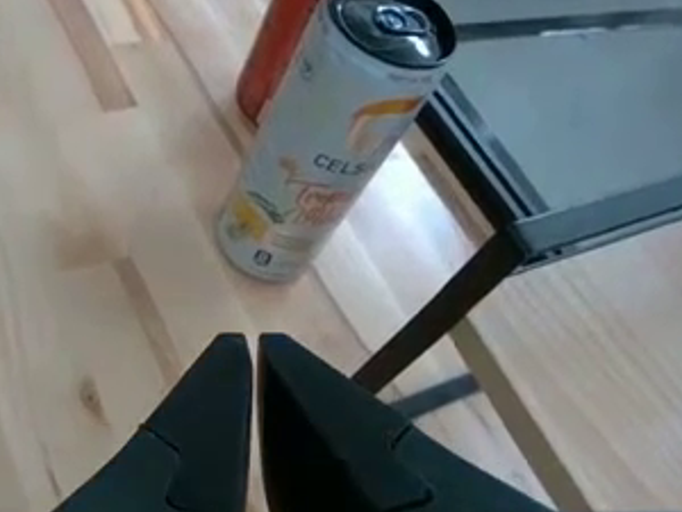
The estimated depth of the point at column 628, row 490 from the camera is 22.4 cm.
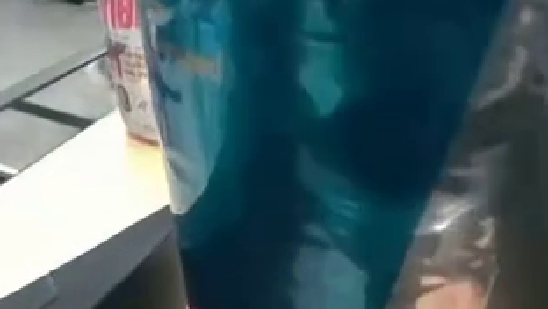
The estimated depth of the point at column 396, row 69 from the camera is 5.3 cm.
